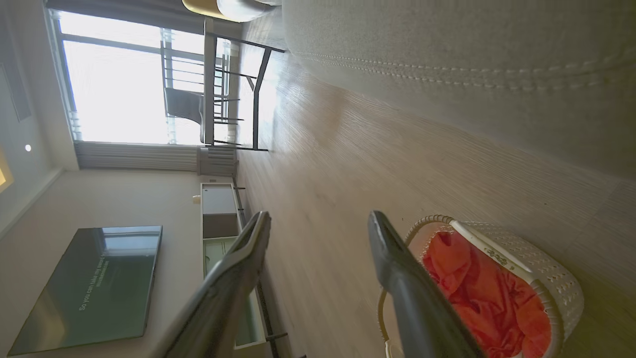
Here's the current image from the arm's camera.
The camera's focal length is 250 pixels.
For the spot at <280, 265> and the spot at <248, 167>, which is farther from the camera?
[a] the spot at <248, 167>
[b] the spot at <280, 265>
[a]

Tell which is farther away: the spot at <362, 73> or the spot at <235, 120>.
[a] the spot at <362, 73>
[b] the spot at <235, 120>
[b]

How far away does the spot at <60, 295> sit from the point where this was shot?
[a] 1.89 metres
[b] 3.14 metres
[a]

